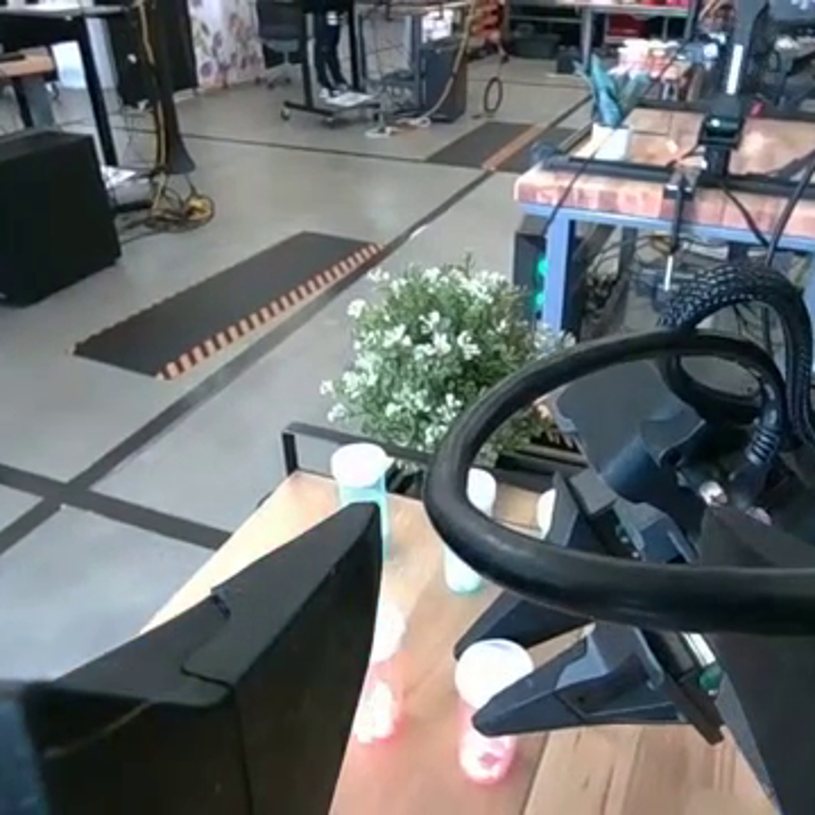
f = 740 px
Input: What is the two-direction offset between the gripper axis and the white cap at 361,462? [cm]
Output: It's 7.5 cm to the left and 9.2 cm down.
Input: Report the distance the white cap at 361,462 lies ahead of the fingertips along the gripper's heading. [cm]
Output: The white cap at 361,462 is 23.9 cm ahead.
